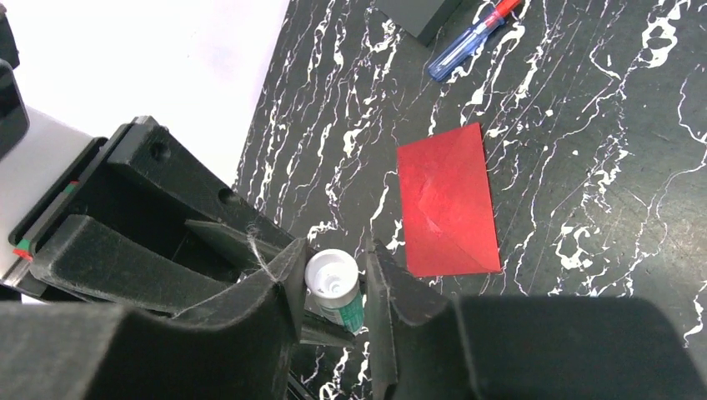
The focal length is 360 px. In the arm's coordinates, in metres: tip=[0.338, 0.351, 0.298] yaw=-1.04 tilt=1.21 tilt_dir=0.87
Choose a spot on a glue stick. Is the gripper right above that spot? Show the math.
Glue stick: at (332, 268)
Where the gripper would land: (526, 265)
Gap right in the picture ≈ 0.008 m (measured in the arm's xy plane; from this camera angle, the point appears left of the landing spot)
Gap up in the picture ≈ -0.010 m
Picture right, in the arm's axes = (cos(yaw), sin(yaw)) = (cos(-1.04), sin(-1.04)) = (0.506, -0.862)
Picture up, in the arm's axes = (-sin(yaw), cos(yaw)) = (0.862, 0.506)
Move = gap right × picture right + gap up × picture up = 0.008 × (0.506, -0.862) + (-0.010) × (0.862, 0.506) = (-0.005, -0.012) m
Target = tip + move = (0.338, 0.351) + (-0.005, -0.012) = (0.333, 0.339) m
Distance to move = √((-0.005)² + (-0.012)²) = 0.013 m
Lined up (within 0.02 m)? 0.013 < 0.02, so yes
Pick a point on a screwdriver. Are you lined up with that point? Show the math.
Screwdriver: at (474, 35)
Where the gripper would land: (526, 265)
Gap right in the picture ≈ -0.022 m
Gap up in the picture ≈ 0.255 m
Picture right, in the arm's axes = (cos(yaw), sin(yaw)) = (cos(-1.04), sin(-1.04)) = (0.506, -0.862)
Picture up, in the arm's axes = (-sin(yaw), cos(yaw)) = (0.862, 0.506)
Move = gap right × picture right + gap up × picture up = -0.022 × (0.506, -0.862) + 0.255 × (0.862, 0.506) = (0.209, 0.148) m
Target = tip + move = (0.338, 0.351) + (0.209, 0.148) = (0.547, 0.499) m
Distance to move = √(0.209² + 0.148²) = 0.256 m
Lined up (within 0.02 m)? 0.256 ≥ 0.02, so no
